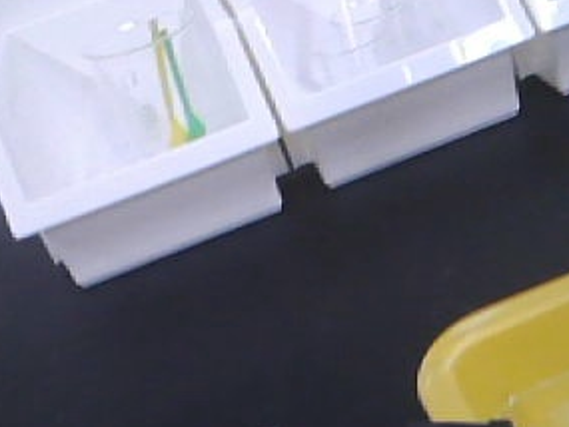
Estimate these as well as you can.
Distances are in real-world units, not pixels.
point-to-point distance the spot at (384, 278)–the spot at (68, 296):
20.3 cm
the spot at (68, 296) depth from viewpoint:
59.5 cm
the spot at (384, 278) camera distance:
49.7 cm
